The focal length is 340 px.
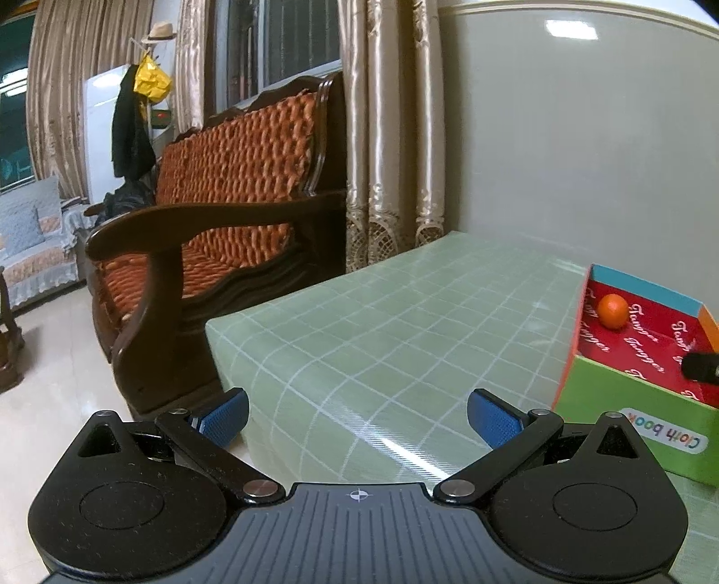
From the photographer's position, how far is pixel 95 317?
64.7 centimetres

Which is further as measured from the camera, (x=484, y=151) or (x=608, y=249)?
(x=484, y=151)

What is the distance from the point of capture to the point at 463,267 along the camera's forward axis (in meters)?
0.458

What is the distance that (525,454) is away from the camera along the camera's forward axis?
0.070 meters

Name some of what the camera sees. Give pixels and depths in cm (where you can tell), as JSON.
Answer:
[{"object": "box", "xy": [629, 395], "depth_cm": 14.2}, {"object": "wooden sofa", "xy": [234, 202]}]

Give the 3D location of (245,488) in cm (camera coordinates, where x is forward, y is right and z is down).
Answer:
(6.0, -2.3, 3.7)

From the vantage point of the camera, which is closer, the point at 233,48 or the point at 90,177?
the point at 233,48

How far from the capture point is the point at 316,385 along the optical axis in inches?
9.27

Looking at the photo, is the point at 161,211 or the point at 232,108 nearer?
the point at 161,211

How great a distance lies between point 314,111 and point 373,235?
1.183ft

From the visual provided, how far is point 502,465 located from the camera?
0.067 m

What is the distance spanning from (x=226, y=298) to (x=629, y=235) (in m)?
0.805

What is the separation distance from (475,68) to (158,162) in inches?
75.44

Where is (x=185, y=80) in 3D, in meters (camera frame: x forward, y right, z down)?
(1.356, -0.958, -1.271)

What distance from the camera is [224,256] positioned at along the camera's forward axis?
1029 mm

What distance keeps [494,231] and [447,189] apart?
146 millimetres

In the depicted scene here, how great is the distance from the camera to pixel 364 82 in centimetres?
56.9

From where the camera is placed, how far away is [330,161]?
734 millimetres
